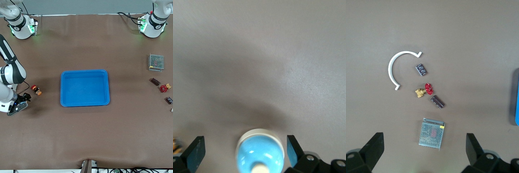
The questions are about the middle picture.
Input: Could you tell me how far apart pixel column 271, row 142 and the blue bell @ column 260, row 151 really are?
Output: 0.020 m
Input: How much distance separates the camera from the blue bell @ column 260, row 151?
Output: 0.154 m
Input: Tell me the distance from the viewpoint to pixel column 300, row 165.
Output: 0.097 m
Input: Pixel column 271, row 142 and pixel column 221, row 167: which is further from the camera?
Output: Pixel column 221, row 167
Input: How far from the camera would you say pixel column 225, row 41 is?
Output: 0.170 m
